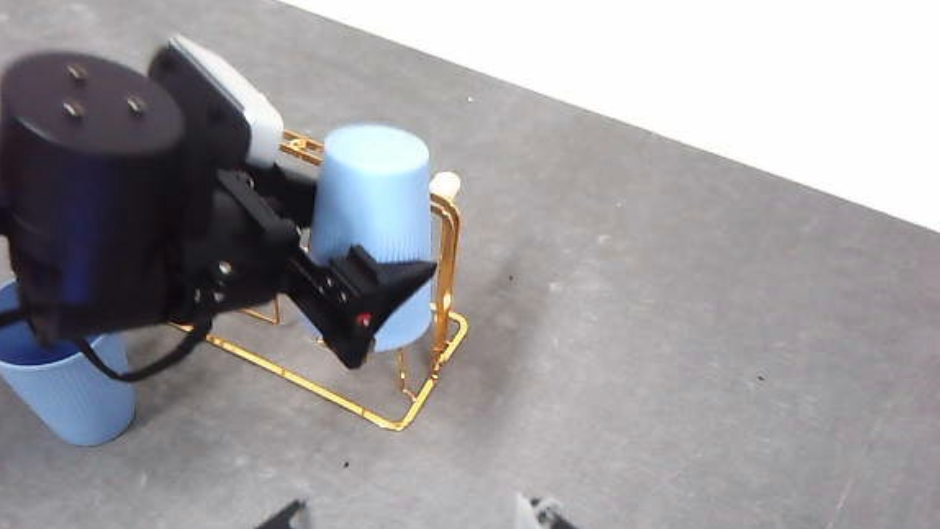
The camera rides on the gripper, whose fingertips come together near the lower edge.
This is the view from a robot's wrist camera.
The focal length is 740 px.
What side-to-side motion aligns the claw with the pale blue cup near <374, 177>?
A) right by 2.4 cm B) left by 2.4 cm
B
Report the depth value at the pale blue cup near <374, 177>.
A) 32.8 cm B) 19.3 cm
A
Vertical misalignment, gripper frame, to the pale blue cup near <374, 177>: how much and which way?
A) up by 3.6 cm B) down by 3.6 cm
A
